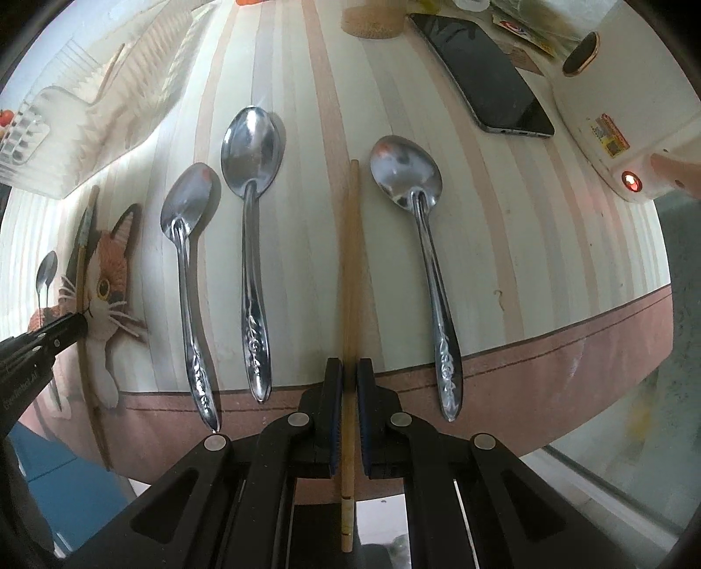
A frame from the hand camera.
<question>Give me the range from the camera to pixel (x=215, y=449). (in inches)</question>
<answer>The camera is 2.4 inches from pixel (x=215, y=449).</answer>
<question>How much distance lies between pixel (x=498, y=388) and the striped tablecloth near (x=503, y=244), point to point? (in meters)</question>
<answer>Roughly 0.094 meters in a straight line.</answer>
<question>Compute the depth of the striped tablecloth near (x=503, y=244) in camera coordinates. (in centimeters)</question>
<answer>Close to 15.6 centimeters.</answer>
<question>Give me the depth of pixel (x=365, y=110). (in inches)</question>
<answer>Maybe 6.3 inches.</answer>
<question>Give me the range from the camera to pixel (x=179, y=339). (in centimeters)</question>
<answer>I'd estimate 15.3 centimeters.</answer>
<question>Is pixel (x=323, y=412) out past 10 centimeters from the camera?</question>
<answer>no</answer>
